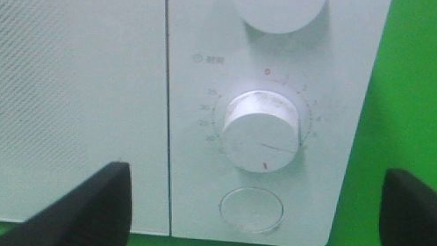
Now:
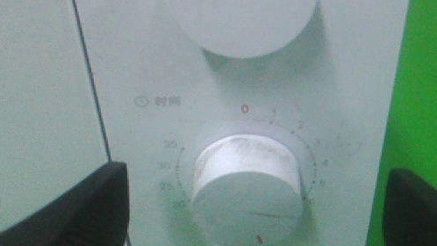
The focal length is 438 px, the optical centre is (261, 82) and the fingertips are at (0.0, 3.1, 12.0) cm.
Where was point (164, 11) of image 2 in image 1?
out of view
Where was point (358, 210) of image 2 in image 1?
[338, 159]
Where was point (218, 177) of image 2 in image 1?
[244, 115]
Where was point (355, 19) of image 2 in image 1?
[351, 16]
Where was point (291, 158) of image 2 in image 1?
[295, 111]
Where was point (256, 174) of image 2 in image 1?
[269, 116]
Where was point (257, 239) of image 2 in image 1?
[263, 165]
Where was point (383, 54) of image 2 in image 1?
[367, 43]
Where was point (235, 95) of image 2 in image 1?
[262, 61]
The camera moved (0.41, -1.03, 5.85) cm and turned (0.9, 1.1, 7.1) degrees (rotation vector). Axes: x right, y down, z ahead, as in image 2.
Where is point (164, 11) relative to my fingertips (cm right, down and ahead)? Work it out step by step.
In image 1: out of view, so can't triangulate
Depth: about 12.3 cm
Right of the camera = (x - centre x) * depth / focal length = (164 - 261) * 12.3 / 438 = -2.7 cm
Down from the camera = (y - centre y) * depth / focal length = (11 - 82) * 12.3 / 438 = -2.0 cm
Offset = (right, down, depth) - fingertips = (-2.7, -2.0, 12.3) - (0.0, 3.1, 12.0) = (-2.7, -5.1, 0.3) cm
Is that point where the fingertips would close? no
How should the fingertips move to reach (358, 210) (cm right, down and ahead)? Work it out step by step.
In image 1: (338, 159)
Lens distortion: small
Without the rotation = (338, 159) rotated by (-0.9, -1.1, -7.1) degrees = (339, 156)
Parallax in y = 156 - 210 = -54 px
Pixels from centre = 156 - 82 = 74 px
Depth = (focal length * move down - pixels from centre * move ahead) / parallax = (438 * (-1.03) - 74 * 5.85) / (-54) = (-451.14 - 432.9) / (-54) = -884.04 / (-54) = 16.4 cm
Right of the camera = (x - centre x) * depth / focal length = (358 - 261) * 16.4 / 438 = 3.6 cm
Down from the camera = (y - centre y) * depth / focal length = (210 - 82) * 16.4 / 438 = 4.8 cm
Offset = (right, down, depth) - fingertips = (3.6, 4.8, 16.4) - (0.0, 3.1, 12.0) = (3.6, 1.7, 4.4) cm
Is that point where the fingertips would close? no
